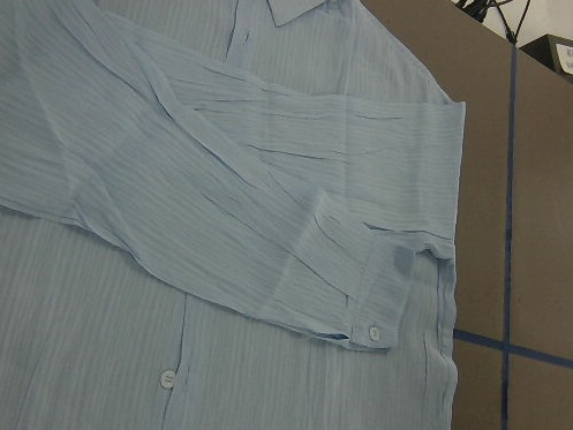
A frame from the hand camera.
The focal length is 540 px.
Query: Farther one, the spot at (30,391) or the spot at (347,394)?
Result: Between the spot at (30,391) and the spot at (347,394), the one lying at greater depth is the spot at (347,394).
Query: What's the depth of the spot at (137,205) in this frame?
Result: The spot at (137,205) lies at roughly 40.1 centimeters from the camera.
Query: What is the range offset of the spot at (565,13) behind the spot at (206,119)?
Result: Relative to the spot at (206,119), the spot at (565,13) is further back by 57.9 centimeters.
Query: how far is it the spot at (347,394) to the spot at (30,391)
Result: distance from the spot at (347,394) to the spot at (30,391) is roughly 25.8 centimeters
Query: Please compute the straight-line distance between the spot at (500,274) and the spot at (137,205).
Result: The spot at (137,205) lies at a distance from the spot at (500,274) of about 42.4 centimeters.
